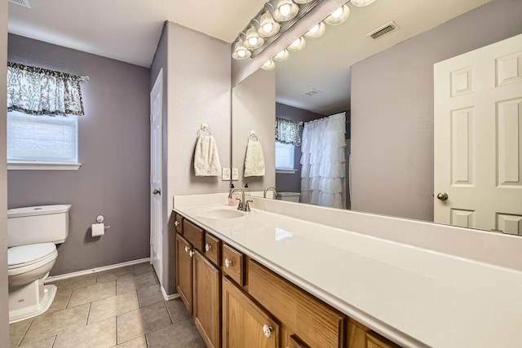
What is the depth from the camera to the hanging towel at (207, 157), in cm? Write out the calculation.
Opposite edges: (207, 135), (207, 176)
True size across the line of sight ≈ 36.2 cm
Size in pixels = 176 − 135 = 41 px
Focal length ≈ 220 px
Depth = focal length × true size / size in pixels = 220 × 36.2 / 41 = 194.2 cm
